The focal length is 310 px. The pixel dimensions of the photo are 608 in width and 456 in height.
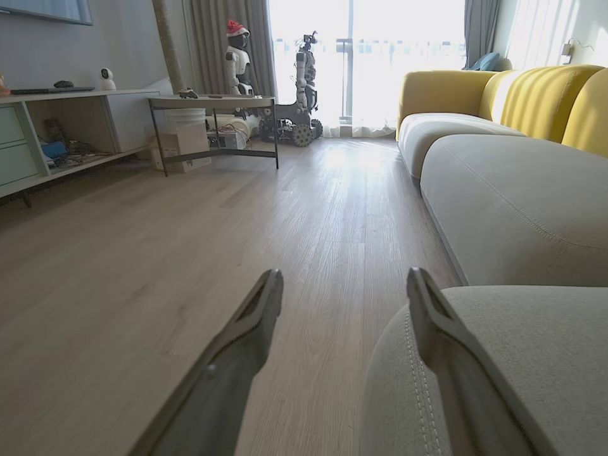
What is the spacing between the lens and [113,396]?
673 mm

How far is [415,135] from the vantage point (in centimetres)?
180.8

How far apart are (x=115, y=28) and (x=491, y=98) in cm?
286.4

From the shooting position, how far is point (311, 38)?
310.7 centimetres

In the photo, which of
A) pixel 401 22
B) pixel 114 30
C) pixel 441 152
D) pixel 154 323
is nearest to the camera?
pixel 154 323

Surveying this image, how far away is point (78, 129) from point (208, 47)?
2.053 metres

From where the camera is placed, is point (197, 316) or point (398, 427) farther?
point (197, 316)

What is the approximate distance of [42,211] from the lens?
5.719 ft

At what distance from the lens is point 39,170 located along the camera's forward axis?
1.625 m

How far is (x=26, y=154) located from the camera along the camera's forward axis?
1563mm

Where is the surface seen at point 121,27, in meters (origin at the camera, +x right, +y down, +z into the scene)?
(-1.383, -1.527, 2.531)

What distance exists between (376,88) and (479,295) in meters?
3.837

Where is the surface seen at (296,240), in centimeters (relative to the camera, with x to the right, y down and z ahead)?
(-2.9, 5.4, 128.3)

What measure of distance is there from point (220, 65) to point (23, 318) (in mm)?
3389

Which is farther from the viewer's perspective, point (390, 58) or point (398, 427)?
point (390, 58)

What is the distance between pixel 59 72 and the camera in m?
2.081

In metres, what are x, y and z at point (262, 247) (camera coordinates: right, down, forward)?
(-0.156, 0.076, 1.244)

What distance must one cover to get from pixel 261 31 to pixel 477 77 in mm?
2366

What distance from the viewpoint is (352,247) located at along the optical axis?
3.955 ft

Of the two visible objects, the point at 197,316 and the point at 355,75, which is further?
the point at 355,75

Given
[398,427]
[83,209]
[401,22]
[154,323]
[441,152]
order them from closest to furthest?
1. [398,427]
2. [154,323]
3. [441,152]
4. [83,209]
5. [401,22]

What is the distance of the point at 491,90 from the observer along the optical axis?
2.219m

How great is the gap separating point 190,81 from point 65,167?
2.143 metres
